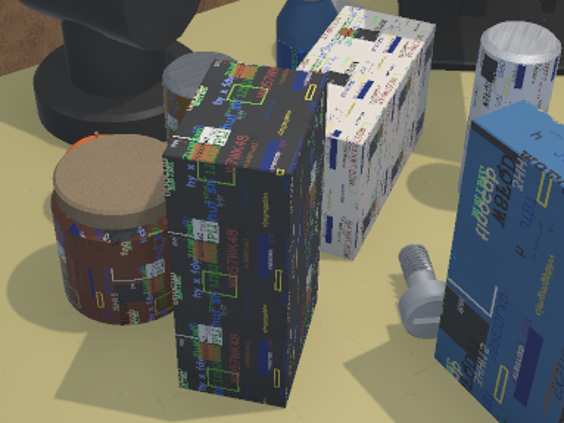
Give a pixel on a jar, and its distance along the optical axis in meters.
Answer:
(114,229), 0.605 meters

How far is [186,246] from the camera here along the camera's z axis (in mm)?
544

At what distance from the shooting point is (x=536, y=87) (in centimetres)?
67.8

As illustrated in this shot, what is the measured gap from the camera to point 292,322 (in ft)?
1.903

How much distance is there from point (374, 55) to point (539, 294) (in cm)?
26.0

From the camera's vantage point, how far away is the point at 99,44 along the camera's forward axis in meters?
0.769

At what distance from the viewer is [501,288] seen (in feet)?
1.823

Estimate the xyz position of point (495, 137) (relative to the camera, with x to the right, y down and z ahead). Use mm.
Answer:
(107, -37, 515)

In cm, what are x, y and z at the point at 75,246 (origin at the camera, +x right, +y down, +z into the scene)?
(-12.4, 2.1, 61.9)

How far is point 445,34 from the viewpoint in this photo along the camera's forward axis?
929 millimetres

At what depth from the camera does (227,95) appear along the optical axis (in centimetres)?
54.9

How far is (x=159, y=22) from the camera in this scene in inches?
29.77
